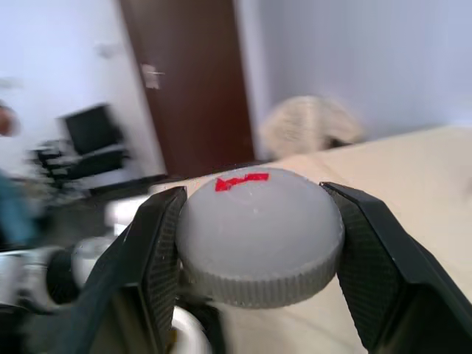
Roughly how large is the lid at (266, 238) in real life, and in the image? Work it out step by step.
Real span ≈ 4.6 cm
Edges: (177, 231), (342, 244)
Span in pixels = √((342 - 177)² + (244 - 231)²) = 166 px
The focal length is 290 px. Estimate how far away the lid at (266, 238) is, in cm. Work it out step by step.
Depth = focal length × real span / span in pixels = 290 × 4.6 / 166 = 8.0 cm
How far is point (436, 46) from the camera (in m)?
0.762
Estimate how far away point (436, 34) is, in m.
0.754
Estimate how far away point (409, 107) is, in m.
0.870
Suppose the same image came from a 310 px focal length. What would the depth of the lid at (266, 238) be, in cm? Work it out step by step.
Depth = focal length × real span / span in pixels = 310 × 4.6 / 166 = 8.6 cm
